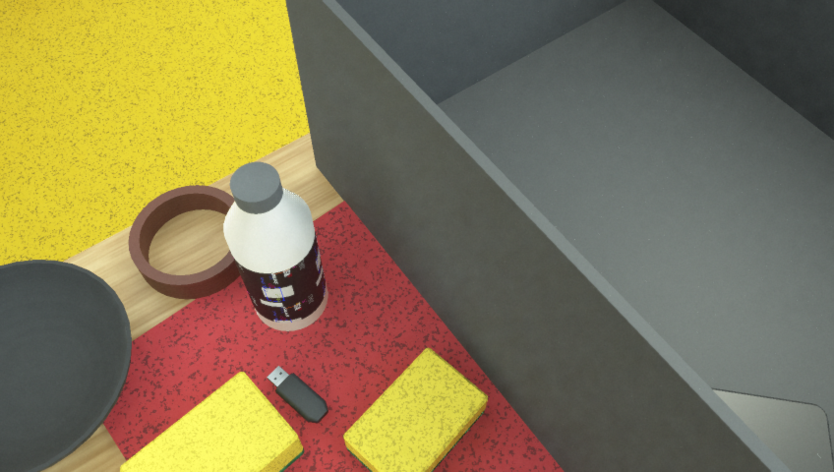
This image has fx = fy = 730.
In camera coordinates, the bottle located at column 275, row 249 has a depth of 0.461 m.
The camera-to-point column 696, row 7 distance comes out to 0.708 m.
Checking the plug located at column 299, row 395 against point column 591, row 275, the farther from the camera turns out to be the plug located at column 299, row 395.
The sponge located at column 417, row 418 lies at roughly 0.491 m from the camera.
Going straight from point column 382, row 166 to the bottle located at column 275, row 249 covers 0.092 m.
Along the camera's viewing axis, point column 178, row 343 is 0.550 m out.
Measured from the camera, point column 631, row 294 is 0.573 m away.
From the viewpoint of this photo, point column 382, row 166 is 0.494 m away.
